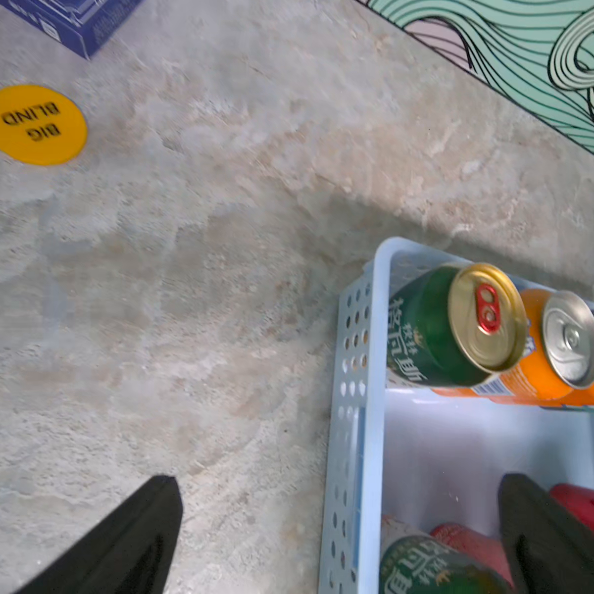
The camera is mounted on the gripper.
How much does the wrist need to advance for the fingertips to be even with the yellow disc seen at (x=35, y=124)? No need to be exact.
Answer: Approx. 0.16 m
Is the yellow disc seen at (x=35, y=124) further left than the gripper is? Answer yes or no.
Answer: Yes
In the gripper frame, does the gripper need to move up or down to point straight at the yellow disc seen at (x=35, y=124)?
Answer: Up
